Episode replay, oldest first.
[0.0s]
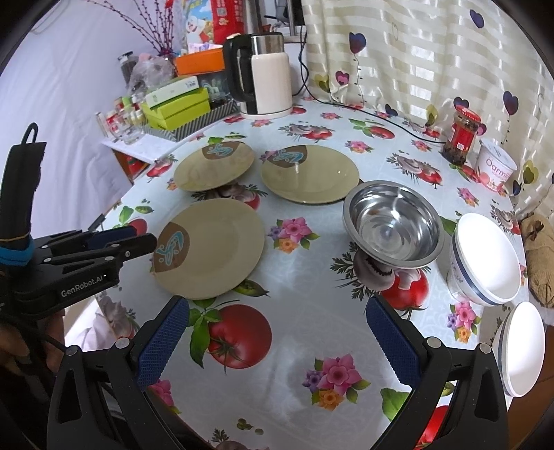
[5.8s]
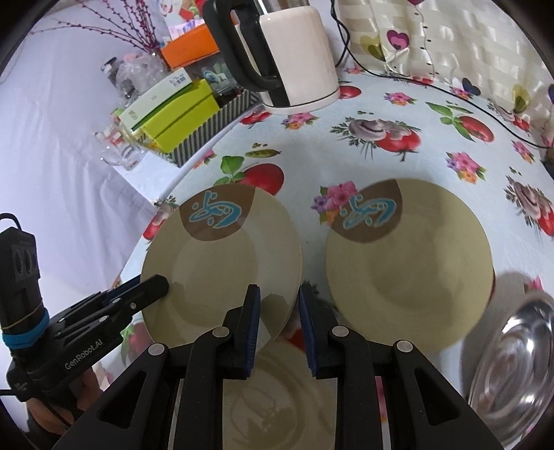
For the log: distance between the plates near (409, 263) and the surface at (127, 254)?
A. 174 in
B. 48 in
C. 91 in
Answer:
B
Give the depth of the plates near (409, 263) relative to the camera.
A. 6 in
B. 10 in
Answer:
A
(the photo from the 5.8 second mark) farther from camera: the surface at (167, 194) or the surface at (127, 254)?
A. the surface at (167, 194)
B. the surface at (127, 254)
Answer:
B
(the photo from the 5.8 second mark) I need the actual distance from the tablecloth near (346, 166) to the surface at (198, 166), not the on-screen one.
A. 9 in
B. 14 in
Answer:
A
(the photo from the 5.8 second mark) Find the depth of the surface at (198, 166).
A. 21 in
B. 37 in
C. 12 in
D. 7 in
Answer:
C
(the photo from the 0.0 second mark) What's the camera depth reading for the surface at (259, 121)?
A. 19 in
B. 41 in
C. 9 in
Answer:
A
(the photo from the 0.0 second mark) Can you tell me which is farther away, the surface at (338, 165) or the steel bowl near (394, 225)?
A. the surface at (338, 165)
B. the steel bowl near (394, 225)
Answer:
A
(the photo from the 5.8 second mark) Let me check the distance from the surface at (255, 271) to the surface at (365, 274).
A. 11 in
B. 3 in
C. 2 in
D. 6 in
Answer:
B
